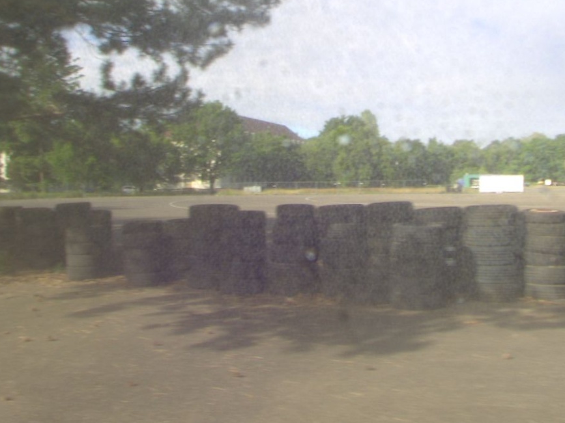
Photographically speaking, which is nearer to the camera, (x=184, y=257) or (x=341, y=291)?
(x=341, y=291)

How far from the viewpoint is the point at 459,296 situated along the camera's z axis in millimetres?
7731

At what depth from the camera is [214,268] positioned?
9144 millimetres

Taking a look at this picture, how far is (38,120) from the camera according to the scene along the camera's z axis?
40.4 ft

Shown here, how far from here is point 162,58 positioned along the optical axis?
11370 millimetres

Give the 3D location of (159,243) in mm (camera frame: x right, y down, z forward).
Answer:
(-1817, 449, 9519)

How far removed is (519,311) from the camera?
7086mm

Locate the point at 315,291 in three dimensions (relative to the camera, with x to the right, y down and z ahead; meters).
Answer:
(0.43, 1.02, 8.52)

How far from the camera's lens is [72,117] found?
40.6 ft

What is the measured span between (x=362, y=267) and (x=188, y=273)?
2.75m

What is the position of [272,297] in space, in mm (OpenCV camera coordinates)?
(-139, 1076, 8441)

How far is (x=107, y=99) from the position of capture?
42.6ft

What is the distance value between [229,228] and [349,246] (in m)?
1.68

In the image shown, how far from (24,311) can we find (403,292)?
443 centimetres

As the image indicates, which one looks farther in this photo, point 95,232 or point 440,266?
point 95,232

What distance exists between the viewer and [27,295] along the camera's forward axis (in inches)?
342

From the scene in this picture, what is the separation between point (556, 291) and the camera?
745cm

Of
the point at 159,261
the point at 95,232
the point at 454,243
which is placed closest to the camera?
the point at 454,243

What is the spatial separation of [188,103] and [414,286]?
6.93 metres

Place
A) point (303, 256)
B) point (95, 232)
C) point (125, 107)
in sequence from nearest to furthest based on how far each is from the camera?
1. point (303, 256)
2. point (95, 232)
3. point (125, 107)

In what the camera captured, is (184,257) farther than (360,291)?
Yes

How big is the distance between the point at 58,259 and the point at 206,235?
12.4ft

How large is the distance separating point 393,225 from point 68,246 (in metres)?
6.63
